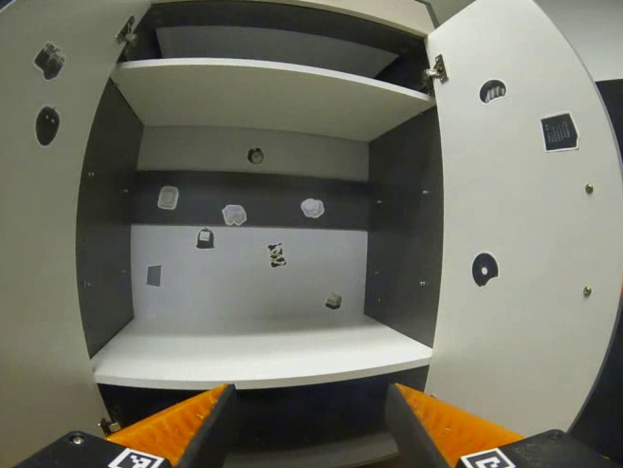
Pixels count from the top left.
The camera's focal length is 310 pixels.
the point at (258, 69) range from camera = 35.9 centimeters
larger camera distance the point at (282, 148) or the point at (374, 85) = the point at (282, 148)
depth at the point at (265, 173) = 59.2 centimeters
